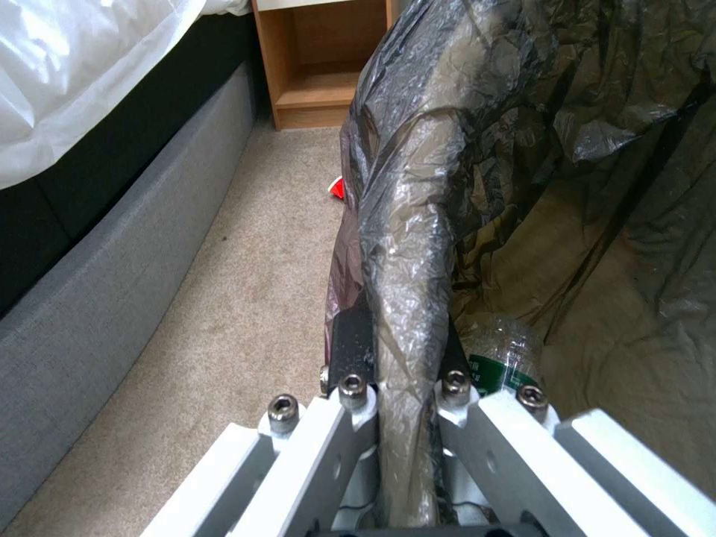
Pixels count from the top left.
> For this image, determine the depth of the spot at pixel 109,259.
58.3cm
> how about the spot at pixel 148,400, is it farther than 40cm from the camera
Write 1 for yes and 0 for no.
1
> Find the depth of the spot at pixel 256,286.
72.0cm
